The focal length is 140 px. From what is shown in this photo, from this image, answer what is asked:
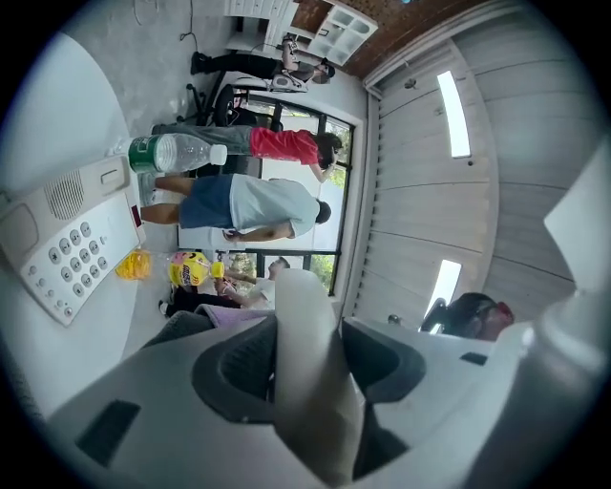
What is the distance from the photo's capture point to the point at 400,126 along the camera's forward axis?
69.47 inches

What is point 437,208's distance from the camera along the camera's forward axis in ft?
4.630

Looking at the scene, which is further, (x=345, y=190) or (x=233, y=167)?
(x=345, y=190)

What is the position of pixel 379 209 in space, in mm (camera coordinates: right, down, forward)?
(1292, -641, 2375)

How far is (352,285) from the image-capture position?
2.736m

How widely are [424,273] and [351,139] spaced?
2.825 m

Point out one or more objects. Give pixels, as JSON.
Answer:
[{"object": "table", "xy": [81, 124]}]

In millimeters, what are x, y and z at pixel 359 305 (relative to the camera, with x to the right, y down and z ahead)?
(1071, 1234, 2733)

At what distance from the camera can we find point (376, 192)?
2.425m

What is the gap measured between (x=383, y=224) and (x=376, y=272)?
850 millimetres

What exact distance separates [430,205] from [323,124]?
233.3 cm

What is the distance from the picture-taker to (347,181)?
2.698 meters

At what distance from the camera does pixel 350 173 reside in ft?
8.692

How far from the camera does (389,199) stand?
2161mm

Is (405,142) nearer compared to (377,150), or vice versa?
(405,142)

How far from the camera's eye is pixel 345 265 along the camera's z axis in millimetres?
2769

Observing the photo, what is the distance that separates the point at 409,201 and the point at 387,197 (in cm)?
44.6

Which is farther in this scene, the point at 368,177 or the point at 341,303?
the point at 341,303
